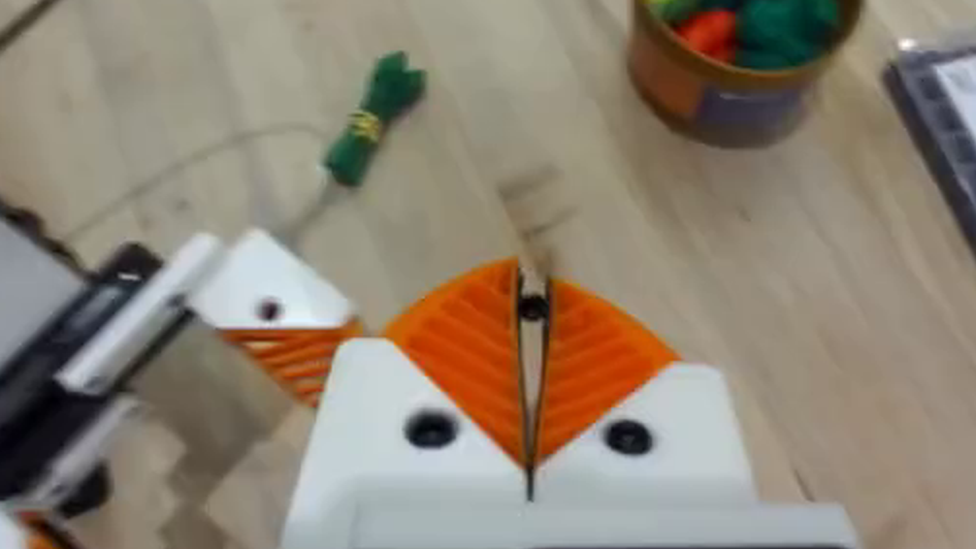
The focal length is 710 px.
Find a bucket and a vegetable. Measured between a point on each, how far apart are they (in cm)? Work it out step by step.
Bucket: pixel (744, 12), depth ≈ 44.3 cm
Vegetable: pixel (369, 119), depth ≈ 47.7 cm
Gap in the image plane ≈ 24.8 cm
Depth gap = 47.7 − 44.3 = 3.4 cm
Total distance = √(gap in the image plane² + depth gap²) = √(24.8² + 3.4²) = 25.0 cm
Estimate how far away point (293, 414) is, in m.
0.435
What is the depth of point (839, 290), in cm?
46.4
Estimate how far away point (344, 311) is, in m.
0.277
